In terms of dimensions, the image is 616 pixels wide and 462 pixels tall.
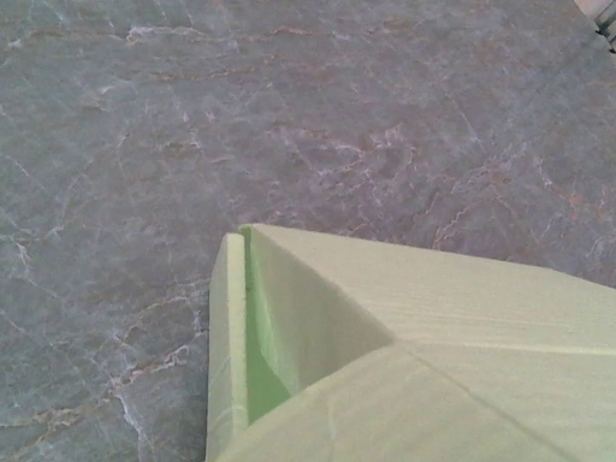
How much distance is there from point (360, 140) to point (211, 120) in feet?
0.267

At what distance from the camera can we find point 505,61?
37.7 centimetres

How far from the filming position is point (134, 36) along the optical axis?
23.5 cm

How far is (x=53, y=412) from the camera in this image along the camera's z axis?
14.5 cm

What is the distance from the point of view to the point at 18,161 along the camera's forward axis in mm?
181

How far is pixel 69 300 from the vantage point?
0.536 ft

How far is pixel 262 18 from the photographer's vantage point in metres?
0.280

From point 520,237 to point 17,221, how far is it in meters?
0.250

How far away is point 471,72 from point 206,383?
292 mm

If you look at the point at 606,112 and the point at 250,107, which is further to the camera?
the point at 606,112

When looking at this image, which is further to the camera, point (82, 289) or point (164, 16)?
point (164, 16)

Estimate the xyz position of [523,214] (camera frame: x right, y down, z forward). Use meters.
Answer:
(0.134, -0.010, 0.286)

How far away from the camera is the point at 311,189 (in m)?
0.229

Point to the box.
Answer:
(495, 362)

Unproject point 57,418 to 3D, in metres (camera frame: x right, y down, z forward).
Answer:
(-0.076, 0.057, 0.145)

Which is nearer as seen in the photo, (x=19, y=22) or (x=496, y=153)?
(x=19, y=22)

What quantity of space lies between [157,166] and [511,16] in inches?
14.64

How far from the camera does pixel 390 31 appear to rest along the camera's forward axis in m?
0.329
